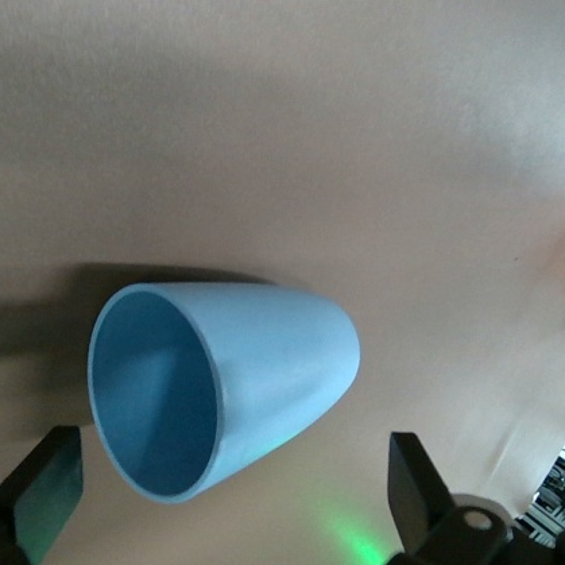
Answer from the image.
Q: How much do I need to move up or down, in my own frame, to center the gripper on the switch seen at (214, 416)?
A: not in view
Q: cup visible? Yes or no?
A: yes
